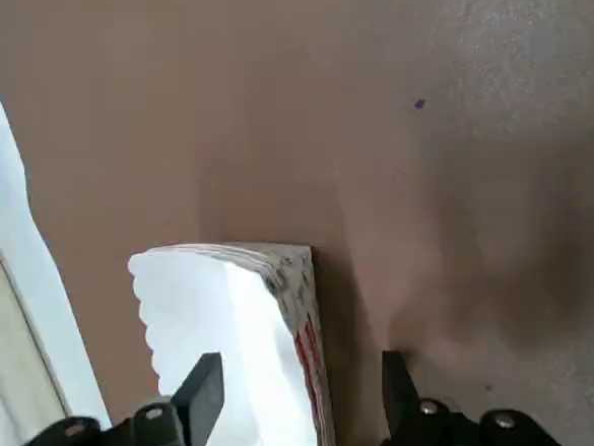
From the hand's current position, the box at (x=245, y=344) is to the left.
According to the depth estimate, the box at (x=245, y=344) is 16 cm from the camera.
